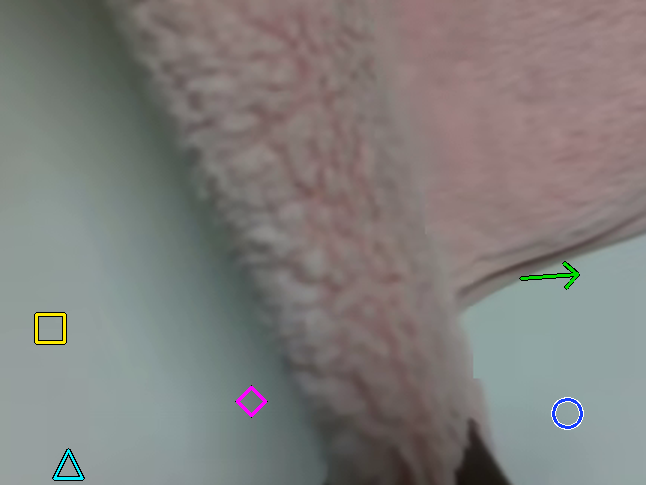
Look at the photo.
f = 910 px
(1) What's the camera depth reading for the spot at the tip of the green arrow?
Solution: 25.7 centimeters
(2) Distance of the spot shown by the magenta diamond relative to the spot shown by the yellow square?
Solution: 5.7 centimeters
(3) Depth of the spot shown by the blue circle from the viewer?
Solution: 27.1 centimeters
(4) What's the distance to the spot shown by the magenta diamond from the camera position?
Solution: 25.9 centimeters
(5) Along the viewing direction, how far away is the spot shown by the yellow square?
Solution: 24.7 centimeters
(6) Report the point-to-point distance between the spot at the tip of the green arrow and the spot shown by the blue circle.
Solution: 4.5 centimeters
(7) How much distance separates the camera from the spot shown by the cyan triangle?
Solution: 26.1 centimeters
